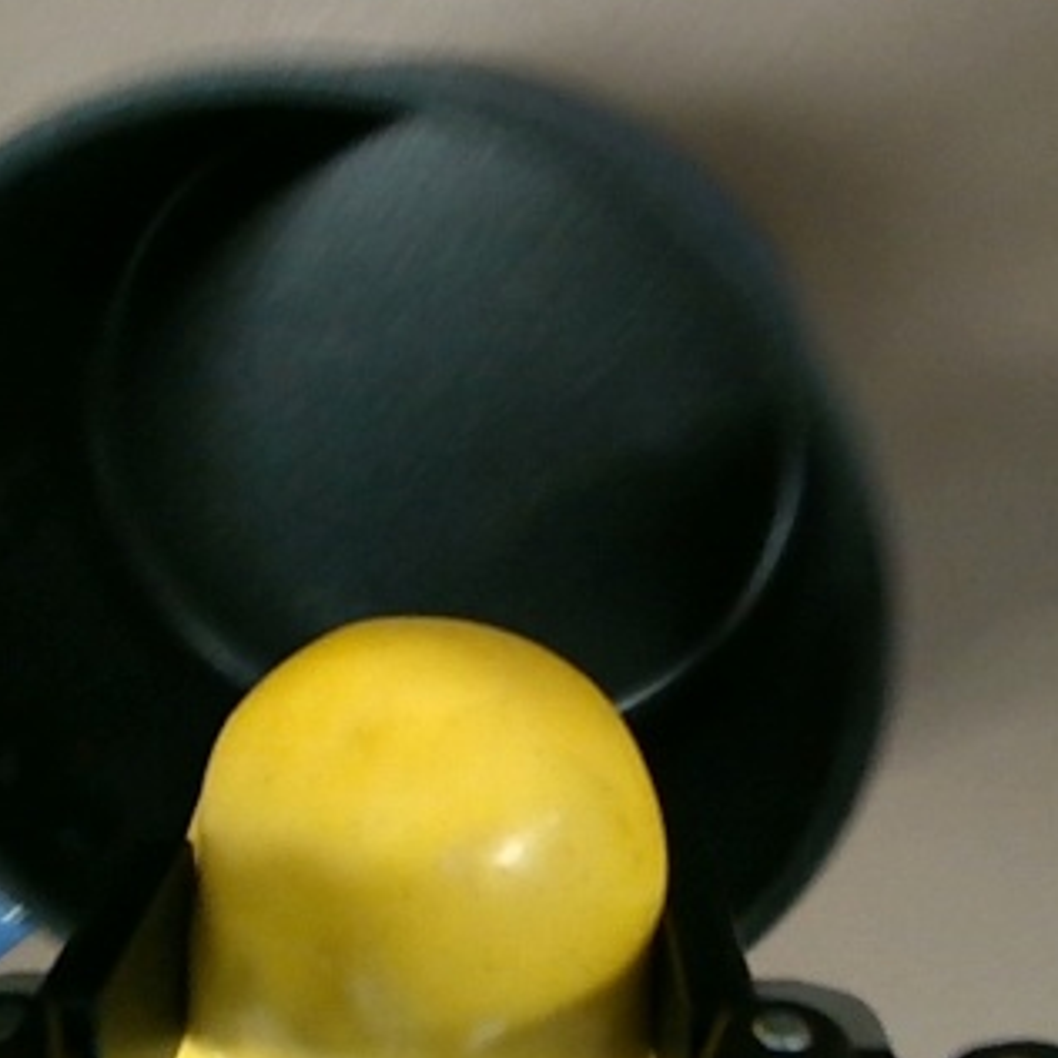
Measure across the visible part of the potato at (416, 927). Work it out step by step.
True size ≈ 5.3 cm
Endpoints: (189, 927), (657, 927)
Size in pixels = 657 - 189 = 468 px
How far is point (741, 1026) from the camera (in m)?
0.113
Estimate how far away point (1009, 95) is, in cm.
23.9
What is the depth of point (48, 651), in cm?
24.9
